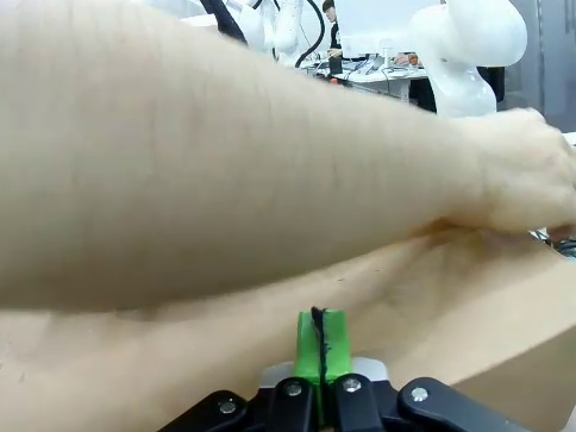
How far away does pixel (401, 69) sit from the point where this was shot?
It's about 224.6 cm away.
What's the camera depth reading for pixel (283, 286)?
It's about 21.5 cm away.
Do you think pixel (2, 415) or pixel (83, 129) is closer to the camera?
Pixel (83, 129) is the nearer one.
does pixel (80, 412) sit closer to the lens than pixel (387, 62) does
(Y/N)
Y.
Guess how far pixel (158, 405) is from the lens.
About 15.1 cm.
